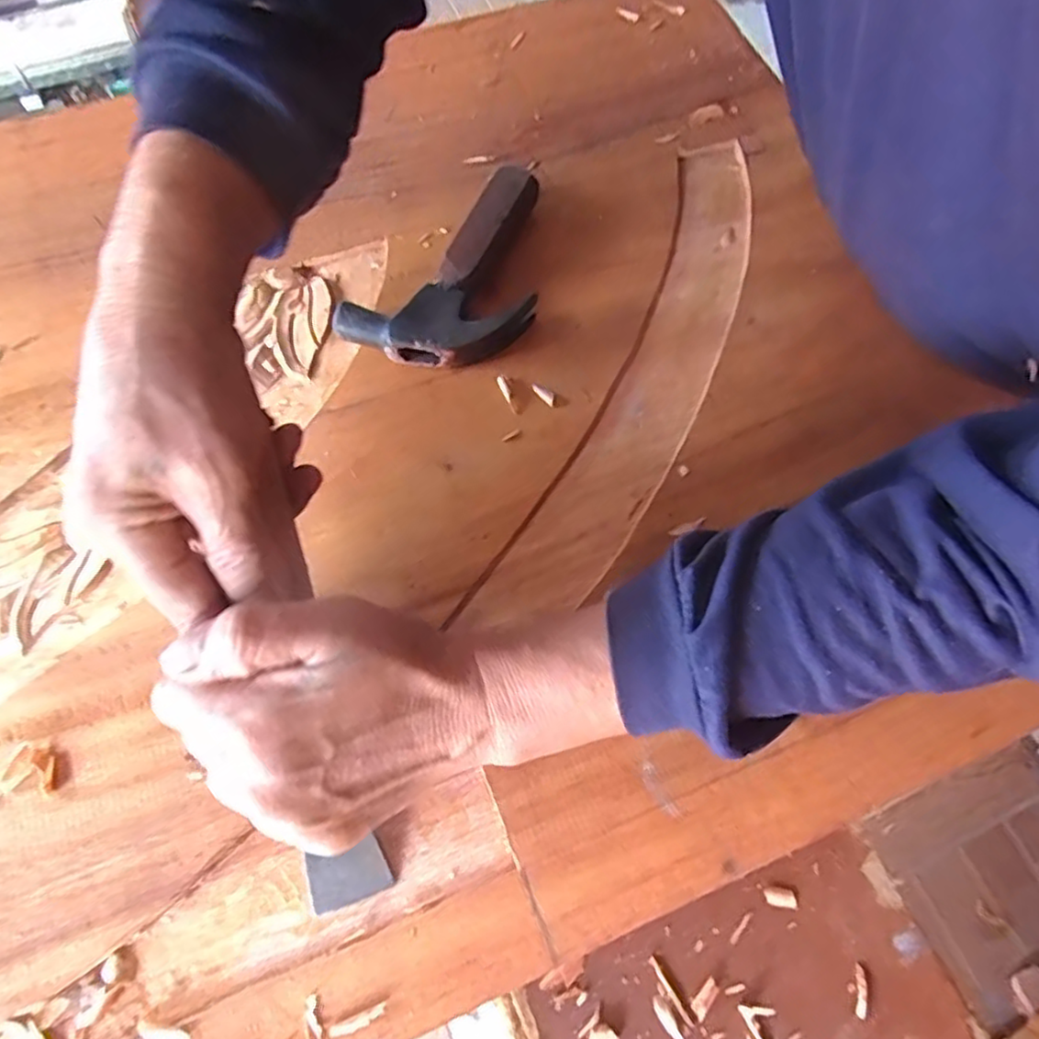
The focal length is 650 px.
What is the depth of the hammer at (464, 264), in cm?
39.7
